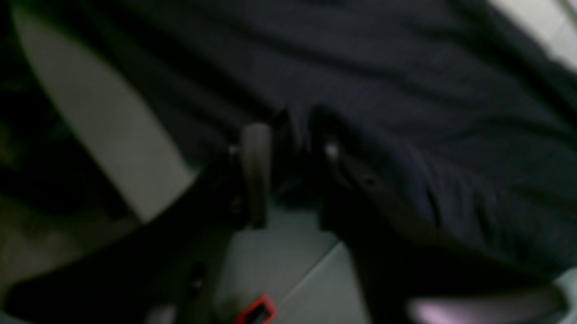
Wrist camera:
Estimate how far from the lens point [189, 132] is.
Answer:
About 20.2 centimetres from the camera.
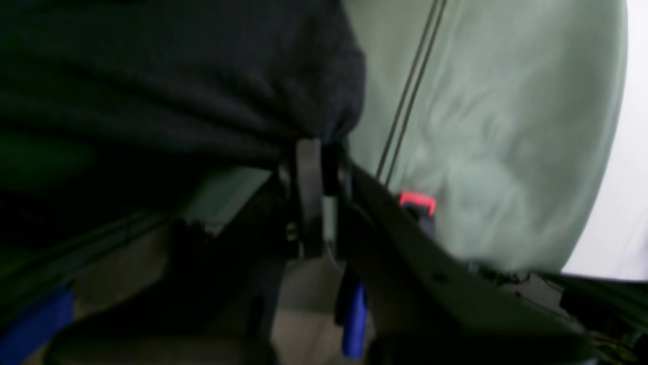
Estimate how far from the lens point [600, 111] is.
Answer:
About 22.3 centimetres from the camera.
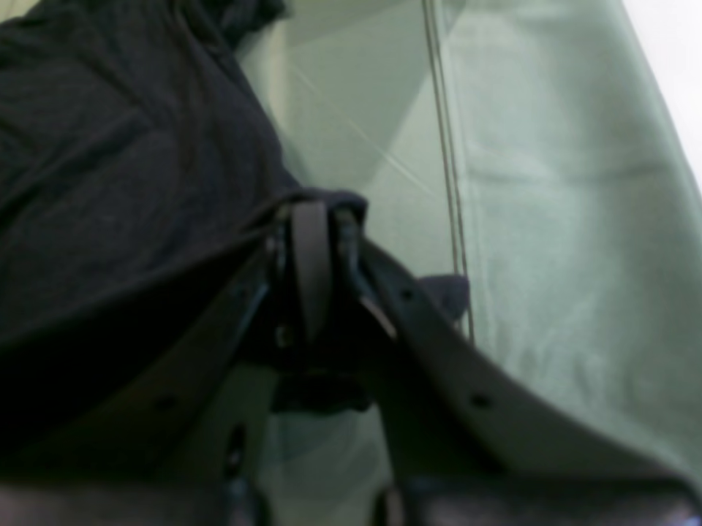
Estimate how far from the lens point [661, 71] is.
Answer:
About 34.0 centimetres from the camera.
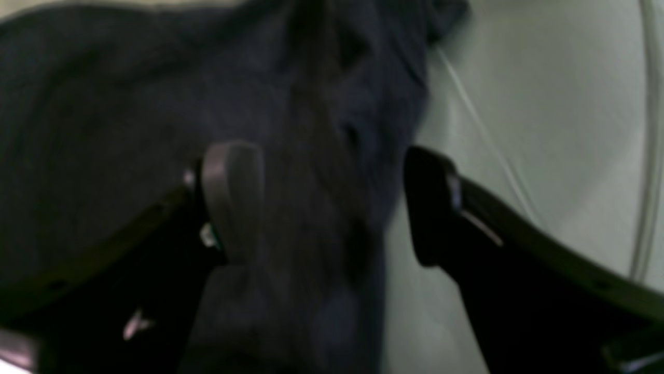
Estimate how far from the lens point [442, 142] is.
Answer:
About 17.5 centimetres from the camera.
